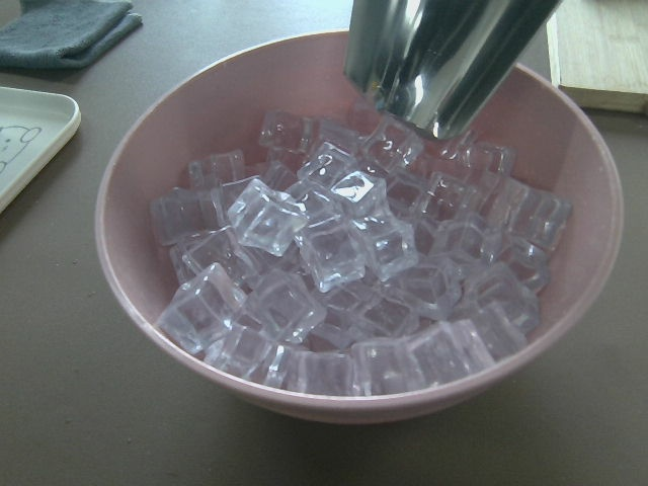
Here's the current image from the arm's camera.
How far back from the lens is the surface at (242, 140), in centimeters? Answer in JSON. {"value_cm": 25.9}
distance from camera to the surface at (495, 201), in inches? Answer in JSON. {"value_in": 8.9}
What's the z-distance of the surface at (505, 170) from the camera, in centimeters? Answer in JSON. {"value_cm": 23.8}
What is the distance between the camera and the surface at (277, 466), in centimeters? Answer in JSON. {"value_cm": 21.2}
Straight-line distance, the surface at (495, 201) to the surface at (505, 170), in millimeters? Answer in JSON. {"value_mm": 22}
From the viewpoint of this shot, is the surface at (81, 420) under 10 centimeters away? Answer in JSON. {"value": false}
